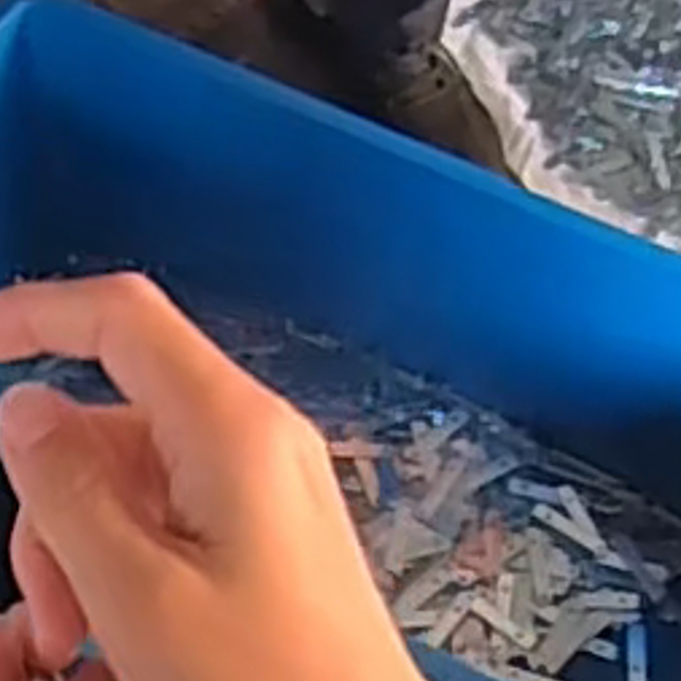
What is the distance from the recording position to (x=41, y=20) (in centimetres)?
98.6

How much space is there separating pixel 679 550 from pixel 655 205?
307mm

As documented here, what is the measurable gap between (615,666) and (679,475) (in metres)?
0.14

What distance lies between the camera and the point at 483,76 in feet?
4.09

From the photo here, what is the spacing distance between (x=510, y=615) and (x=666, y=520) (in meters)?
0.12

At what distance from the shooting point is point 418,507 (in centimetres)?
95.4

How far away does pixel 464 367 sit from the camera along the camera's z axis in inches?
39.61

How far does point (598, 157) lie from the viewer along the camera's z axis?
1188 mm

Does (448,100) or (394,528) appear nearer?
(394,528)

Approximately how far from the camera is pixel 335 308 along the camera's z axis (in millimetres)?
1028

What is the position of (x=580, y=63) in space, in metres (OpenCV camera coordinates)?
(0.192, -0.221, 1.249)

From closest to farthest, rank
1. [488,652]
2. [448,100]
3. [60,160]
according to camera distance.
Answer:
[488,652] < [60,160] < [448,100]

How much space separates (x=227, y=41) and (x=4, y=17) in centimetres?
31.4

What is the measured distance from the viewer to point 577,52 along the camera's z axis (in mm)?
1255

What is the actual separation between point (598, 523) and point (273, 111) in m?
0.33

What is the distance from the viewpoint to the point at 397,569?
3.061 ft

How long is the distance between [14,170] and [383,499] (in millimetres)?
324

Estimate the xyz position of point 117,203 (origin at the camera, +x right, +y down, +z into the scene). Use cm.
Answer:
(-15.1, -9.3, 105.1)

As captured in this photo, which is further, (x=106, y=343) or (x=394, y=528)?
(x=394, y=528)

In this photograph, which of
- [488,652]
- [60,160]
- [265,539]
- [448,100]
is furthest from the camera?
[448,100]

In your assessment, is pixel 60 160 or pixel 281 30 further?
pixel 281 30

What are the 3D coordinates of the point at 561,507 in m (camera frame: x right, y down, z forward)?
(0.138, 0.105, 0.959)

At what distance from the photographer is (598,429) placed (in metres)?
0.97
